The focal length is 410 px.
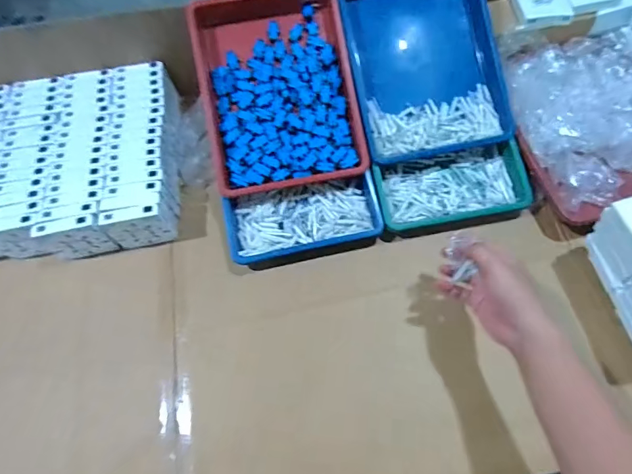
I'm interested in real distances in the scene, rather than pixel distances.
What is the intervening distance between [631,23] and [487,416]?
0.72 meters

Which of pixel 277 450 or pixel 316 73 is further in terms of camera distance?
pixel 316 73

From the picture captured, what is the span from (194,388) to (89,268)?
27.4cm

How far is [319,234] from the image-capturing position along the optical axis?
653 millimetres

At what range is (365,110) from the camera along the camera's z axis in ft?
2.21

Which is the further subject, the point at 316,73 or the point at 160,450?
the point at 316,73

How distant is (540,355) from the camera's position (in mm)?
399

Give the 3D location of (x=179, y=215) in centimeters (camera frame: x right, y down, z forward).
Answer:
(-23.4, -3.7, 71.4)

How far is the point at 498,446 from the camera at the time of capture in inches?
19.88

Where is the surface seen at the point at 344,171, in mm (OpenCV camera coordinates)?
(46, -105, 658)

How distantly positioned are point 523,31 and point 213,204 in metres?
0.62

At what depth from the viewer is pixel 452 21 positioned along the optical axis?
703mm

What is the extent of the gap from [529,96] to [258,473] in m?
0.73

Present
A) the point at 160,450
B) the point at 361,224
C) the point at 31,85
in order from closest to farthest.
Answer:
the point at 160,450 → the point at 361,224 → the point at 31,85

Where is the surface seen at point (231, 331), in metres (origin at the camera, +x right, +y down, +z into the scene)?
(-0.125, 0.140, 0.616)

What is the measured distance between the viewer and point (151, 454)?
541 mm

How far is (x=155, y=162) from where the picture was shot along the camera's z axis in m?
0.66

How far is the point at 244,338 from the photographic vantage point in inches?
24.14

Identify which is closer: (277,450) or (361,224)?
(277,450)

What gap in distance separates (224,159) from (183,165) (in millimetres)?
116

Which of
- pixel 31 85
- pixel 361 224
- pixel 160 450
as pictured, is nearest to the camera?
pixel 160 450

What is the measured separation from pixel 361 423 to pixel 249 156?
434 millimetres

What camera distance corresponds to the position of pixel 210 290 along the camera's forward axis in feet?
2.12
